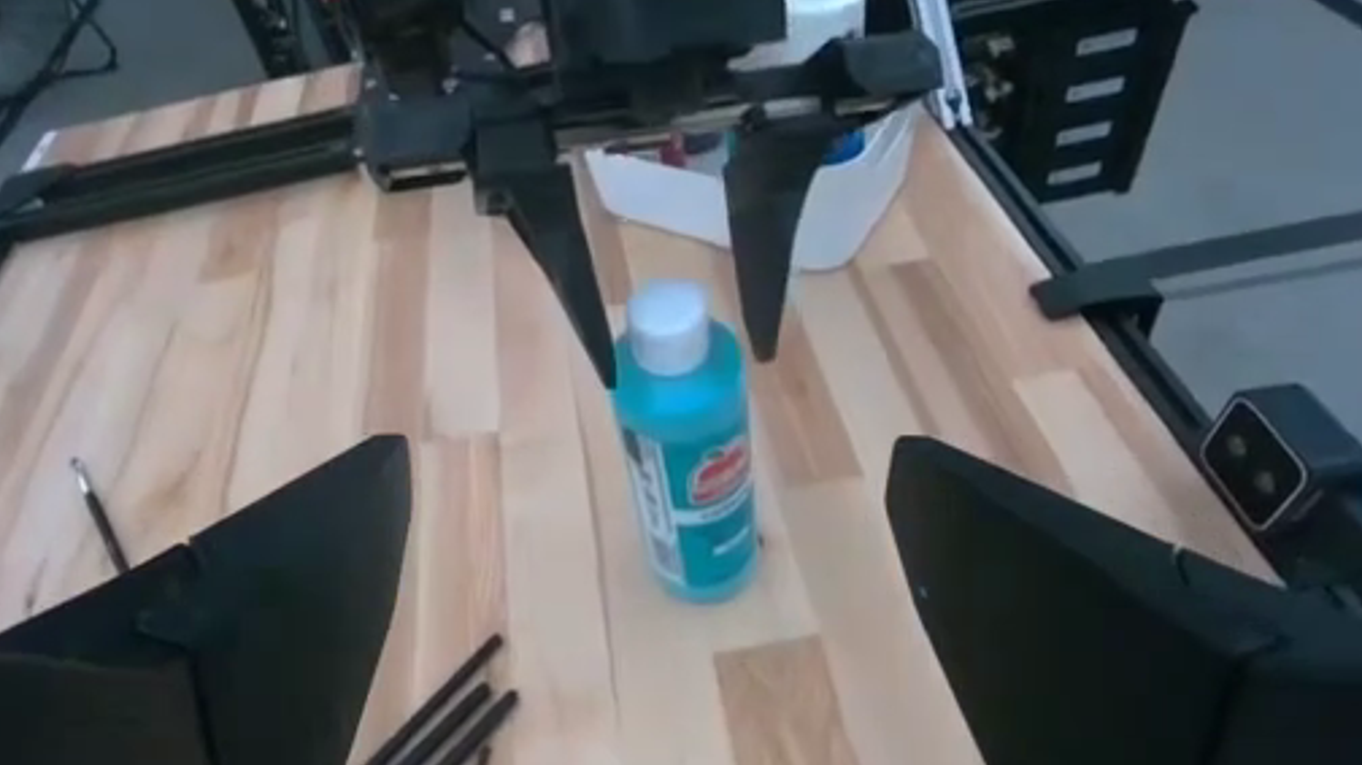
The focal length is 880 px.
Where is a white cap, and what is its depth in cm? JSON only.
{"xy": [671, 301], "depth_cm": 29.4}
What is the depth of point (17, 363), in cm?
60.3
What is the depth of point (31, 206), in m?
0.726
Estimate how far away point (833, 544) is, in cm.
40.1
